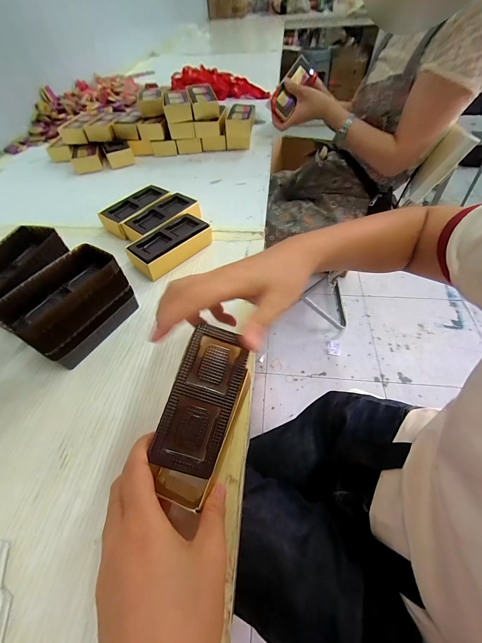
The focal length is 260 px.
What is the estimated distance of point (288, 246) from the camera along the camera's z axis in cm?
23.5

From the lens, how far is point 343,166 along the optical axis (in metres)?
0.739

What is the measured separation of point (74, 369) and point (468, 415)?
0.376 meters

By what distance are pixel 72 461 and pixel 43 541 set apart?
0.056 m

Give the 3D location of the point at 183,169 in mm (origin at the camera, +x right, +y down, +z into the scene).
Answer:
(-127, -336, 581)

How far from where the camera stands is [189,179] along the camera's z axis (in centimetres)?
55.2

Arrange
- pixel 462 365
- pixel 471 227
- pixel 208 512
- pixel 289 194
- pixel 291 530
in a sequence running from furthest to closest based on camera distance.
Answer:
1. pixel 462 365
2. pixel 289 194
3. pixel 291 530
4. pixel 471 227
5. pixel 208 512

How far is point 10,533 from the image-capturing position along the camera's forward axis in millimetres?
208

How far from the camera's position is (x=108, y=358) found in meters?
0.301

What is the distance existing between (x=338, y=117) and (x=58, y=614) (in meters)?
0.901

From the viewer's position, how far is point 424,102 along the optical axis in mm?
541

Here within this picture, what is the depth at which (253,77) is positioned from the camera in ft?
5.260

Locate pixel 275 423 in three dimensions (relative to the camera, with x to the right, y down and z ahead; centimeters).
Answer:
(12.1, 36.3, 93.1)

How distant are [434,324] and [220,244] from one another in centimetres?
116.7

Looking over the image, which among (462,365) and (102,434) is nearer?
(102,434)

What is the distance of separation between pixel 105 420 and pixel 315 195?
2.665ft

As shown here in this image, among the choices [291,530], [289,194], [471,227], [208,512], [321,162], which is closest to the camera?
[208,512]

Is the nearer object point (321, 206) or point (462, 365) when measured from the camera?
point (321, 206)

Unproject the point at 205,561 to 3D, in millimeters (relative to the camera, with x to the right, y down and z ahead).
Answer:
(-20, 138, 152)

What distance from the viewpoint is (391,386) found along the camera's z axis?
3.325 ft

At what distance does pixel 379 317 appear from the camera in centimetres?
121.3

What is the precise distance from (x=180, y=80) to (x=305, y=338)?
3.405 feet
